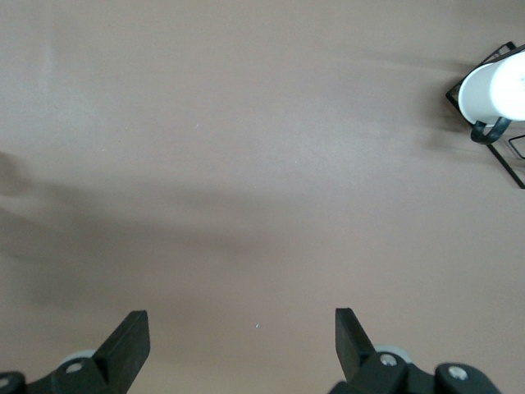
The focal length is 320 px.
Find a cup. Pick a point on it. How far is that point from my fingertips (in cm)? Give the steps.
Where the fingertips would meet: pixel (243, 313), depth ≈ 16.4 cm
Cup: pixel (490, 98), depth ≈ 41.8 cm
Ahead = object depth - fingertip depth = 41.8 - 16.4 = 25.4 cm
Right of the fingertips ≈ 31.2 cm
Down from the fingertips ≈ -19.2 cm
Straight-line distance = sqrt(ahead^2 + right^2 + down^2) = sqrt(25.4^2 + 31.2^2 + (-19.2)^2) = 44.6 cm
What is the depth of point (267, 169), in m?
0.587
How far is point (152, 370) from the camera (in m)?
0.645
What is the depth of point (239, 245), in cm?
60.6
